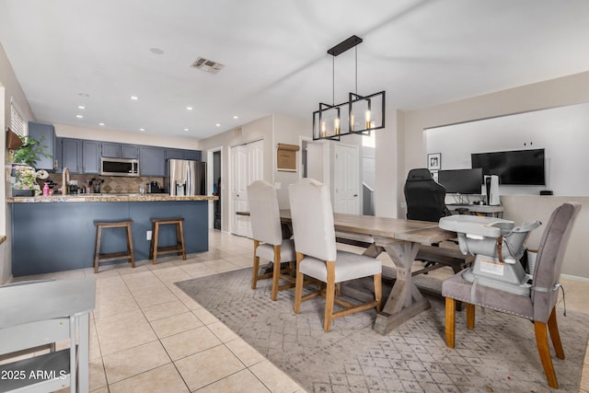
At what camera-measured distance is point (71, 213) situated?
3510mm

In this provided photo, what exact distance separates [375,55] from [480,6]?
3.13 ft

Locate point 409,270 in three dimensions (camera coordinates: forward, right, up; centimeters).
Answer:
(216, 88, -56)

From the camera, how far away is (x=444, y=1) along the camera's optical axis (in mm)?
2062

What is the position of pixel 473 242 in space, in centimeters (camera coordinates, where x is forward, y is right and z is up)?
(170, 107, -28)

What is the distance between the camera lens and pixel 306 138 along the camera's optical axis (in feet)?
18.2

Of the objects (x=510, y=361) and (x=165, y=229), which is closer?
(x=510, y=361)

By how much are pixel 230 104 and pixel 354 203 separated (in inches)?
138

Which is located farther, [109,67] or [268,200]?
[109,67]

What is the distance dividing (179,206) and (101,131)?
3709mm

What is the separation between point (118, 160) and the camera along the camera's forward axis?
6.44 metres

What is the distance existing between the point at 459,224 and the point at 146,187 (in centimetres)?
729

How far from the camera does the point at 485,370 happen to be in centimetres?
157

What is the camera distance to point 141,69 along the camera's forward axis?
321 cm

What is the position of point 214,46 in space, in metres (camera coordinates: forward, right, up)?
(2.71, -0.76, 1.43)

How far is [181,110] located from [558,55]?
5041mm

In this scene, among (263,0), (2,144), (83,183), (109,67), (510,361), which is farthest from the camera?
(83,183)

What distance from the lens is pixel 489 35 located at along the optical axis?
250 centimetres

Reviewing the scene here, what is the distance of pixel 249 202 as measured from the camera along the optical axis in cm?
277

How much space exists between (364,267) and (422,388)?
0.83m

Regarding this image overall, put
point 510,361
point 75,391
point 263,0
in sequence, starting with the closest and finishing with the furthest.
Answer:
point 75,391, point 510,361, point 263,0

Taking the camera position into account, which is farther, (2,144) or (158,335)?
(2,144)

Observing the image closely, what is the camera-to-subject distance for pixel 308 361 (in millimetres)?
1650
